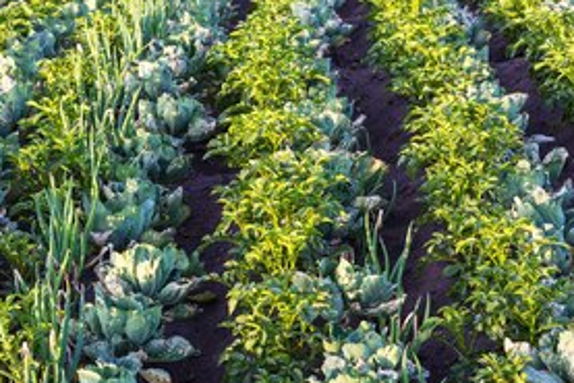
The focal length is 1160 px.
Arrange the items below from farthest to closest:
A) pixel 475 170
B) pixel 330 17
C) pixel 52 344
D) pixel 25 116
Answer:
pixel 330 17 → pixel 25 116 → pixel 475 170 → pixel 52 344

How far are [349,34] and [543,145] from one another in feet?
12.3

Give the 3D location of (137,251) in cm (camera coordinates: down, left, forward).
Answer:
(28, 69, 551)

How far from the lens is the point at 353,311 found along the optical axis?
525 centimetres

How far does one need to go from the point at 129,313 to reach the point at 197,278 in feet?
2.24

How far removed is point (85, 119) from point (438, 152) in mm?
2428

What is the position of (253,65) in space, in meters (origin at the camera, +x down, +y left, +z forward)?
(-0.84, 0.22, 7.96)

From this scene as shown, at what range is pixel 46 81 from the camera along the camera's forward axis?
344 inches

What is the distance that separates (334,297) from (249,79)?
9.96 feet

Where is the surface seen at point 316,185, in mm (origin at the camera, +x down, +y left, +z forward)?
(-31, -149, 5926)

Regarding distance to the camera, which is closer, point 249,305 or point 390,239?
point 249,305

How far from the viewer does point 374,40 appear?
33.4ft

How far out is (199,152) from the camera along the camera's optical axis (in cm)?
802

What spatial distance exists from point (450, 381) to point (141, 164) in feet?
9.35

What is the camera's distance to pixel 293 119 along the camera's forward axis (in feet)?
22.2

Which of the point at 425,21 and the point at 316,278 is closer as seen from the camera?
the point at 316,278

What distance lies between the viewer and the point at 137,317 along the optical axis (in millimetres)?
5047

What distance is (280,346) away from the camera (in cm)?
476

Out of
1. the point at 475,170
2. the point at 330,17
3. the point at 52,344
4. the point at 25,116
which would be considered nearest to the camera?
the point at 52,344

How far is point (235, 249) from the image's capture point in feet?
19.3

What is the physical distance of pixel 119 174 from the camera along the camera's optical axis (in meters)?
6.63

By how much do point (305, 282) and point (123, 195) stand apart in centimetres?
155
